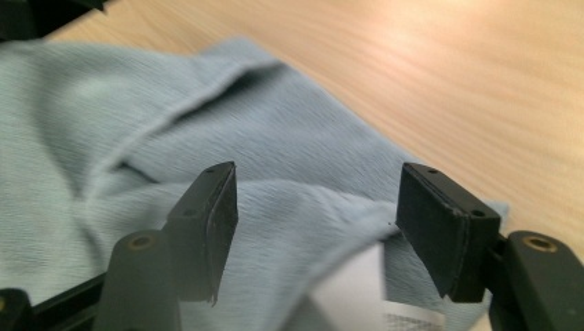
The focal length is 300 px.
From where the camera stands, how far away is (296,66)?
0.883 ft

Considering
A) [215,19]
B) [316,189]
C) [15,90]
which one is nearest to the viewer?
[316,189]

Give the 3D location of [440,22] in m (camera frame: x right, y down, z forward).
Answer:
(0.131, -0.126, 0.263)

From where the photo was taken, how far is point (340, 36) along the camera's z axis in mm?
281

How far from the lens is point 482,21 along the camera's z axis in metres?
0.25

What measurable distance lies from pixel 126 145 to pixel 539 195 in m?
0.26

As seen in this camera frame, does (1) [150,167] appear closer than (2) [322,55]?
Yes

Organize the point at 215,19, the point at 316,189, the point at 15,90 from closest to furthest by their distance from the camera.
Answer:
the point at 316,189 → the point at 15,90 → the point at 215,19

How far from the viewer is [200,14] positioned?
366 millimetres

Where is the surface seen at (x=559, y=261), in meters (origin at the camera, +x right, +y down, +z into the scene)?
(0.051, 0.018, 0.057)

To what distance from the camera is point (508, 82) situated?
0.692 feet

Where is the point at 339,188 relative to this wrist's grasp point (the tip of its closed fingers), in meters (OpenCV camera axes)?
(0.020, 0.008, 0.071)

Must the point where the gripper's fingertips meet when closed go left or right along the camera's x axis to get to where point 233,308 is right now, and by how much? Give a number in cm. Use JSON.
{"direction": "left", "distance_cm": 3.8}

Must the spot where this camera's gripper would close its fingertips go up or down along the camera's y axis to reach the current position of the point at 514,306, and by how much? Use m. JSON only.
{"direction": "down", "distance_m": 0.021}

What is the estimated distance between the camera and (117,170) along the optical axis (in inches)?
8.34

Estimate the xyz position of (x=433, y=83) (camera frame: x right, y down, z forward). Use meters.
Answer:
(0.107, -0.062, 0.225)

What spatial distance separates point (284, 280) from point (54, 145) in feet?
0.68

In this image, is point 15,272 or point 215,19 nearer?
point 15,272

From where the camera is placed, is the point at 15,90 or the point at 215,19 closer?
the point at 15,90

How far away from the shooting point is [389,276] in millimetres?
149

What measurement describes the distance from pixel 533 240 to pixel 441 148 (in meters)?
0.14

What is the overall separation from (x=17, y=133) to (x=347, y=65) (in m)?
0.26

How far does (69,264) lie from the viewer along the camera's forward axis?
188 millimetres

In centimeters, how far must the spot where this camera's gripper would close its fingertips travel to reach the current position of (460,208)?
5.2

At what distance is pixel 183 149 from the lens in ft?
0.68

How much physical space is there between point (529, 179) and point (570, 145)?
0.04 metres

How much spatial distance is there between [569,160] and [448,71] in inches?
3.89
